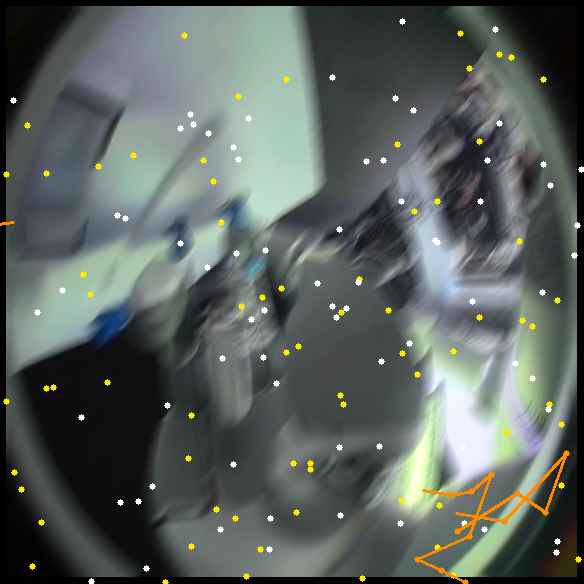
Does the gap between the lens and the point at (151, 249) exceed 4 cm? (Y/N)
Y
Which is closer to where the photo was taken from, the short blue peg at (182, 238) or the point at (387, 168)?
the short blue peg at (182, 238)
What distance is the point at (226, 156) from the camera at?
about 8.2 cm
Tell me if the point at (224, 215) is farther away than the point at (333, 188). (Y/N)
N
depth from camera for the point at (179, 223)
about 10.2 cm
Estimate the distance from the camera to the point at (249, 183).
about 11.9 cm
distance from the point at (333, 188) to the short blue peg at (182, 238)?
about 21.5 cm
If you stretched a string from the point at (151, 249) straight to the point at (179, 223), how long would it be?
about 3.4 cm
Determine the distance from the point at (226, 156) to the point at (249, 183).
about 3.8 cm
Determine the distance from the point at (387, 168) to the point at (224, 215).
about 28.4 cm
